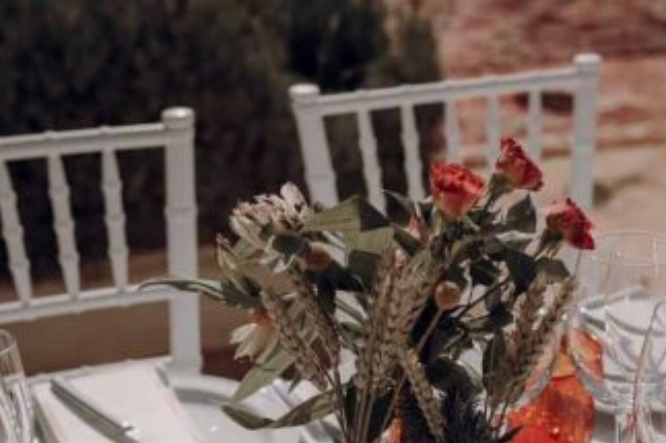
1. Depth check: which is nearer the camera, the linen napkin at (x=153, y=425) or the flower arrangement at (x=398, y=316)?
The flower arrangement
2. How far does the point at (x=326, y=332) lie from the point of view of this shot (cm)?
Around 104.0 cm
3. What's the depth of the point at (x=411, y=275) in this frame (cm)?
Around 101.0 cm
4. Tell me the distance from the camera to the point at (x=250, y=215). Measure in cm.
Around 103.7 cm
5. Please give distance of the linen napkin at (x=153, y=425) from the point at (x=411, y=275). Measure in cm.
Around 35.7 cm
